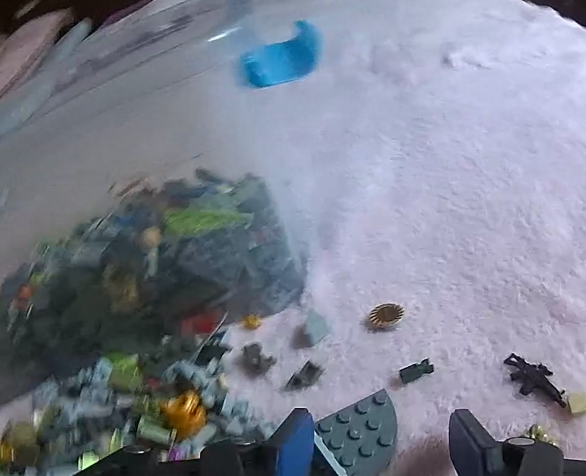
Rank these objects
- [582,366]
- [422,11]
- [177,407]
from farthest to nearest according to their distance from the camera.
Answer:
[422,11] > [177,407] > [582,366]

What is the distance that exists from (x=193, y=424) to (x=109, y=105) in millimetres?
129

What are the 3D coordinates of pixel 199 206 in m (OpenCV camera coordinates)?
(-0.040, -0.014, 0.206)

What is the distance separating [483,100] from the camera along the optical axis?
36.0cm

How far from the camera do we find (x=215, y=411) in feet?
0.637

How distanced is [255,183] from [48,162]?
3.47 inches

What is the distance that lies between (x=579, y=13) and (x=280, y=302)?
1936 millimetres

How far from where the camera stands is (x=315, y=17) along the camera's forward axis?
2.826ft

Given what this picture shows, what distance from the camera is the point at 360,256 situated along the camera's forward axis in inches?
9.99

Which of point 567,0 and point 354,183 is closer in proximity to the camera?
point 354,183

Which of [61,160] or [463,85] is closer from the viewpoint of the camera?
[61,160]

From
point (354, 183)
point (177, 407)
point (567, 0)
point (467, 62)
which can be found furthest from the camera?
point (567, 0)

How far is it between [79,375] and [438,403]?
193mm

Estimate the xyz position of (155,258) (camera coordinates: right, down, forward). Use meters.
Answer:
(-0.064, 0.008, 0.217)

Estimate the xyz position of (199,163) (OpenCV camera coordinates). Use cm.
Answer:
(-3.8, -3.0, 19.2)

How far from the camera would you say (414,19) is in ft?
2.152

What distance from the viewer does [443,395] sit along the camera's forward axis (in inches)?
6.76

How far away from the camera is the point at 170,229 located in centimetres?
20.9

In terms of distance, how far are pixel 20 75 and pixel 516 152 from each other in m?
1.625

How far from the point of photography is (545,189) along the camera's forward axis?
0.809ft

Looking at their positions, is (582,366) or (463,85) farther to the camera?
(463,85)

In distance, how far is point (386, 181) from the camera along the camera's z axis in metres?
0.302

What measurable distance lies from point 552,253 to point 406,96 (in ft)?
0.800
